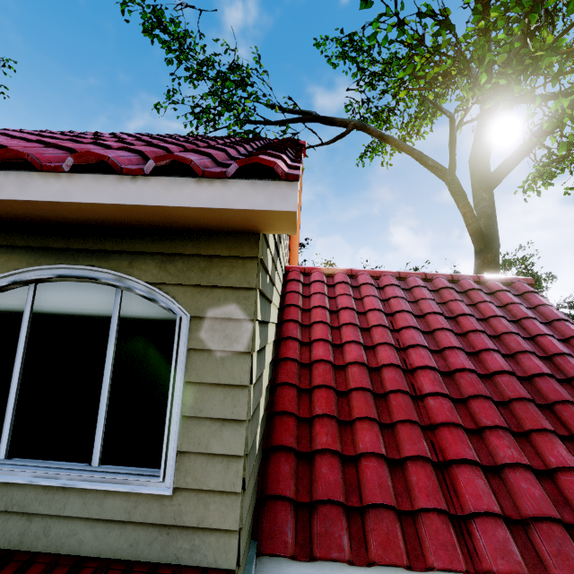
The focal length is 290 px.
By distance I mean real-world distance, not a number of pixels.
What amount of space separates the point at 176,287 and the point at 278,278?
2430 mm

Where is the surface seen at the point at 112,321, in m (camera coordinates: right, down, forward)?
(-1.41, 0.28, 2.32)

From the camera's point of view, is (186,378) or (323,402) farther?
(323,402)

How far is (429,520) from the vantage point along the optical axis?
272 cm

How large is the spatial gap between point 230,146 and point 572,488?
16.5 feet

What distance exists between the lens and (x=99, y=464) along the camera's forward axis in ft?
7.17

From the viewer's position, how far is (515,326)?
16.5 feet

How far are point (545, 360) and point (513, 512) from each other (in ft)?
8.66

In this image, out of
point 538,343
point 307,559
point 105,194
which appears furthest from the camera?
point 538,343

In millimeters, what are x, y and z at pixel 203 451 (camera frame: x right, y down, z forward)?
(-621, 1220, 2127)

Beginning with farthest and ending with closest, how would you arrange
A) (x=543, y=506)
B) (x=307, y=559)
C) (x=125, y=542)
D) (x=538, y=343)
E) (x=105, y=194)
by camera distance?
(x=538, y=343) → (x=543, y=506) → (x=307, y=559) → (x=125, y=542) → (x=105, y=194)

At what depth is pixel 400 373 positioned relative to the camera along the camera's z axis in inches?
161

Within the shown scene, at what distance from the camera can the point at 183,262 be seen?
2.34 m

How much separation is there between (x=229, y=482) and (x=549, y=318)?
603 cm

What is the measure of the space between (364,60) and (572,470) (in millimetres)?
18735

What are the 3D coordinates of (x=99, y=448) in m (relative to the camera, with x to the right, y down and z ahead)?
(-1.43, 1.23, 2.19)

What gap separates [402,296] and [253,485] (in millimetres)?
4226

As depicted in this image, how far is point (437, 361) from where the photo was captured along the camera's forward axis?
14.3 feet

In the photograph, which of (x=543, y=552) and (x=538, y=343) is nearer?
(x=543, y=552)

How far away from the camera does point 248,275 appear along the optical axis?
7.55 feet

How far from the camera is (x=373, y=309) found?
205 inches

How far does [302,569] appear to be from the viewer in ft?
8.40

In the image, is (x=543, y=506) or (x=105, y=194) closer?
(x=105, y=194)
